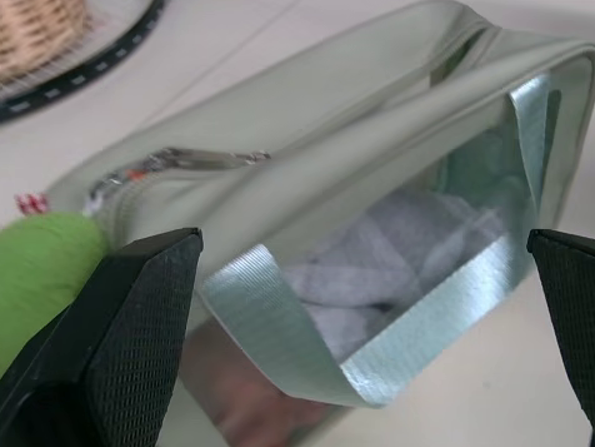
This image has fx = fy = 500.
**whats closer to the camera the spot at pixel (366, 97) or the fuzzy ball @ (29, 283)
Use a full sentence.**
Of the spot at pixel (366, 97) and the fuzzy ball @ (29, 283), nearest the camera position is the fuzzy ball @ (29, 283).

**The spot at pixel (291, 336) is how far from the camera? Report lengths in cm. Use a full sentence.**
In this image, the depth of the spot at pixel (291, 336) is roughly 16.1 centimetres.

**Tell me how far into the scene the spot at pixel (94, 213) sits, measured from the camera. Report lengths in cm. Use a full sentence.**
Along the camera's viewing axis, the spot at pixel (94, 213) is 16.1 centimetres out.

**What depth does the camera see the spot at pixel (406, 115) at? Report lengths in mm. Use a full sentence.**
The depth of the spot at pixel (406, 115) is 174 millimetres.

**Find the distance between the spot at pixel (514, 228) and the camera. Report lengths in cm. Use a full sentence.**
The depth of the spot at pixel (514, 228) is 23.9 centimetres.

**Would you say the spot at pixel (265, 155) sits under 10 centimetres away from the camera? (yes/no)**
no

